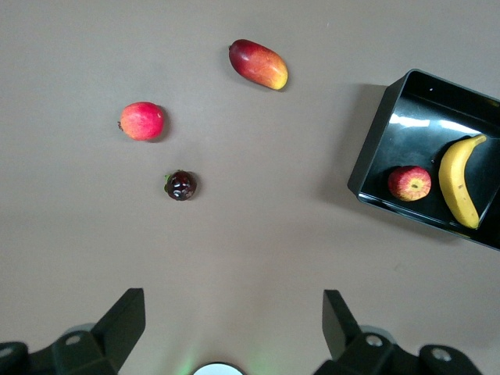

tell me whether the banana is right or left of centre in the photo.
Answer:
right
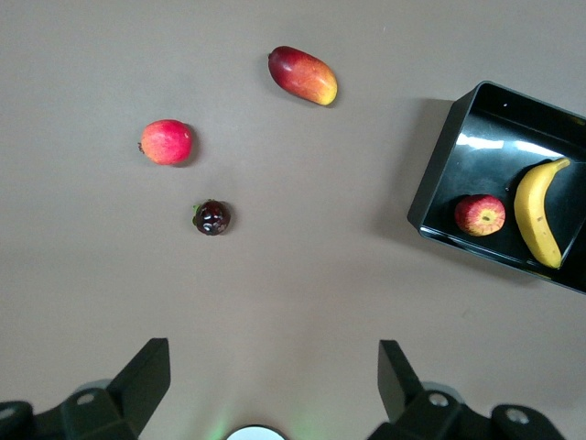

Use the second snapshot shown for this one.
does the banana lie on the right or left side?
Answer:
right
